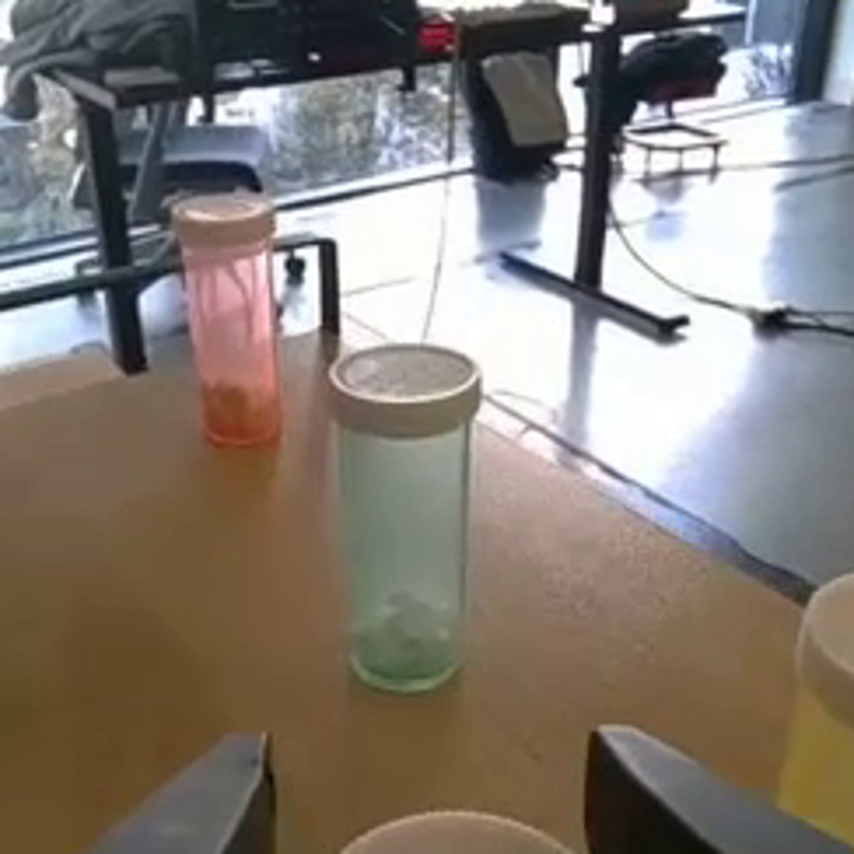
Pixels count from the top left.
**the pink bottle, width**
2.3 cm

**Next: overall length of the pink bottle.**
6.6 cm

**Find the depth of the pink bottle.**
28.0 cm

